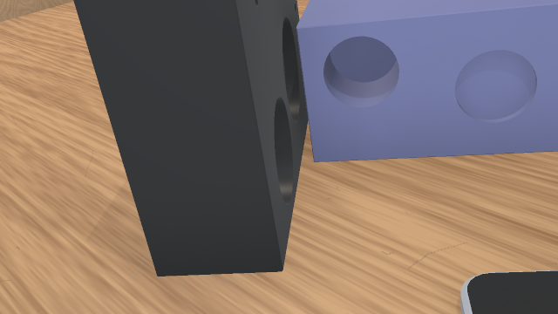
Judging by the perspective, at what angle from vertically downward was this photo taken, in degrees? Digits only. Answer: 63
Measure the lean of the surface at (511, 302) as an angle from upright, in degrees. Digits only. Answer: 90
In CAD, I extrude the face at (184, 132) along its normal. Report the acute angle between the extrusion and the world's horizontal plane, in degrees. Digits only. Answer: 0
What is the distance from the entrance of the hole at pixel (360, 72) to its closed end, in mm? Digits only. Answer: 32
